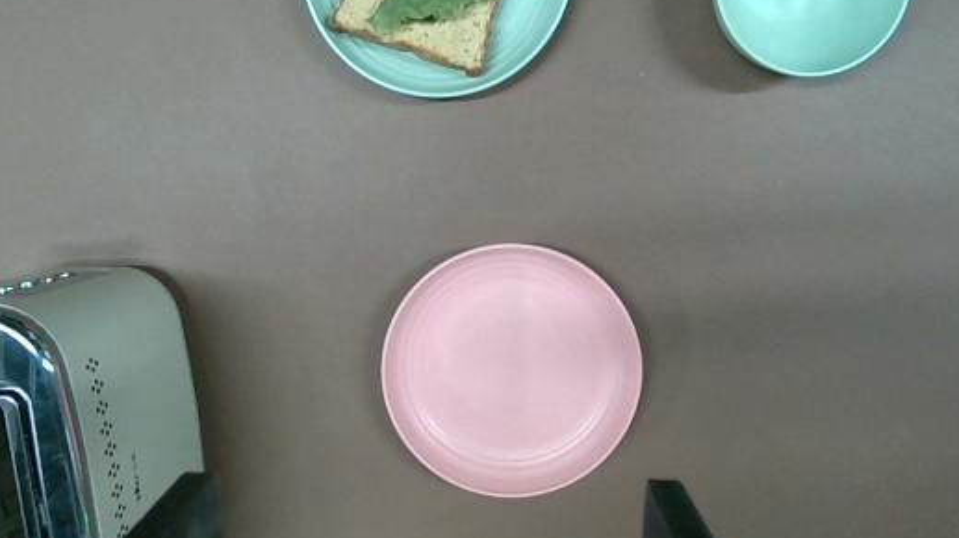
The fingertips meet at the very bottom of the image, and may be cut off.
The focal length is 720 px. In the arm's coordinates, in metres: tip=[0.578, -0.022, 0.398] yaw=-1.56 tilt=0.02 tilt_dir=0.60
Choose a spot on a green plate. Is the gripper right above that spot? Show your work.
Green plate: pixel (540, 2)
Going straight down, the gripper lands at: (473, 292)
Gap right in the picture ≈ 0.054 m
Gap up in the picture ≈ 0.216 m
Picture right, in the arm's axes = (cos(yaw), sin(yaw)) = (cos(-1.56), sin(-1.56)) = (0.011, -1.000)
Picture up, in the arm's axes = (-sin(yaw), cos(yaw)) = (1.000, 0.011)
Move = gap right × picture right + gap up × picture up = 0.054 × (0.011, -1.000) + 0.216 × (1.000, 0.011) = (0.217, -0.052) m
New position = tip + move = (0.578, -0.022) + (0.217, -0.052) = (0.795, -0.074) m
Distance to move = √(0.217² + (-0.052)²) = 0.223 m
Lined up (within 0.02 m)? 0.223 ≥ 0.02, so no
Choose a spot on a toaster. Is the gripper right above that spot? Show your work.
Toaster: pixel (36, 423)
Going straight down, the gripper lands at: (473, 292)
Gap right in the picture ≈ -0.240 m
Gap up in the picture ≈ -0.046 m
Picture right, in the arm's axes = (cos(yaw), sin(yaw)) = (cos(-1.56), sin(-1.56)) = (0.011, -1.000)
Picture up, in the arm's axes = (-sin(yaw), cos(yaw)) = (1.000, 0.011)
Move = gap right × picture right + gap up × picture up = -0.240 × (0.011, -1.000) + (-0.046) × (1.000, 0.011) = (-0.049, 0.239) m
New position = tip + move = (0.578, -0.022) + (-0.049, 0.239) = (0.529, 0.217) m
Distance to move = √((-0.049)² + 0.239²) = 0.244 m
Lined up (within 0.02 m)? 0.244 ≥ 0.02, so no
